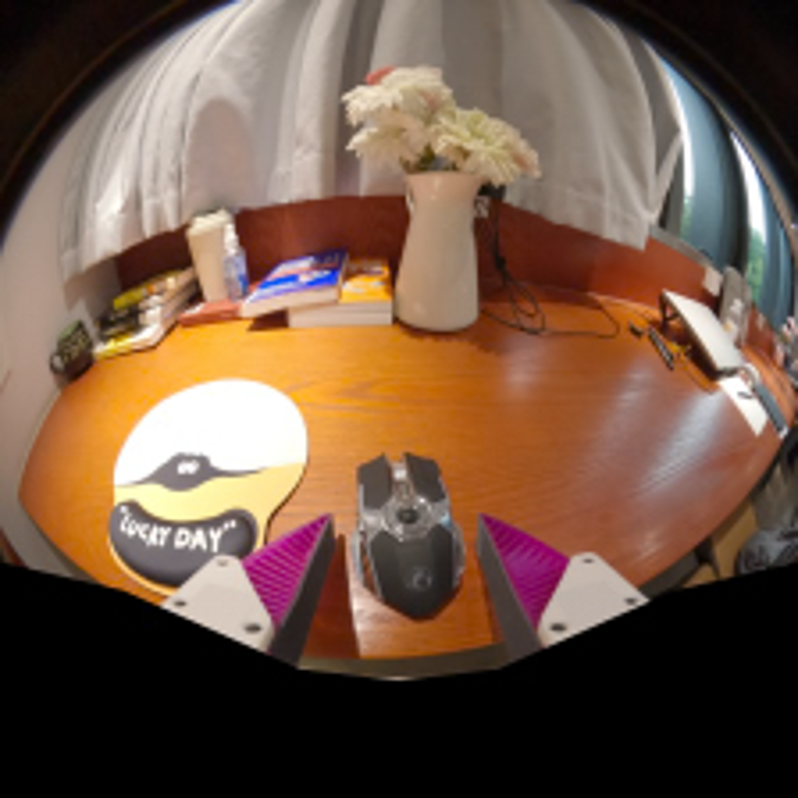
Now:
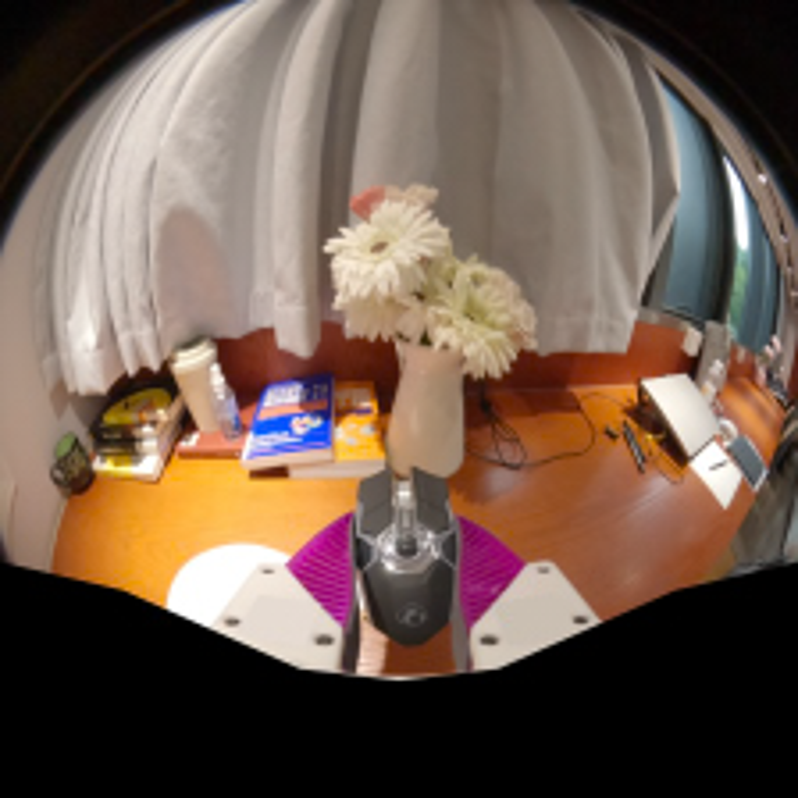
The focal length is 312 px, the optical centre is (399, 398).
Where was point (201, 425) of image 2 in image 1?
[208, 295]
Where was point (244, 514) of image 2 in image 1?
[234, 358]
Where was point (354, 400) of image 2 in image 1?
[365, 267]
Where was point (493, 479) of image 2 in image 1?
[511, 338]
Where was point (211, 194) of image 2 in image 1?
[245, 90]
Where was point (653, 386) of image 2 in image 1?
[677, 299]
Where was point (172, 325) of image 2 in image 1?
[195, 193]
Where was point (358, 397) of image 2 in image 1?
[369, 264]
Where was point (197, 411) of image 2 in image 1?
[206, 279]
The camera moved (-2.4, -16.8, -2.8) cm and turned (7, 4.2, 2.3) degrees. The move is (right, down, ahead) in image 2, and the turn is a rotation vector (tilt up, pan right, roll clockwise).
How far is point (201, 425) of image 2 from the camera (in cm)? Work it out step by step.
In image 1: (208, 295)
Lens distortion: too large to triangulate
Depth ≈ 48.4 cm
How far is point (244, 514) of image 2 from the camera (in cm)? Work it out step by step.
In image 1: (234, 358)
Lens distortion: too large to triangulate
Depth ≈ 38.8 cm
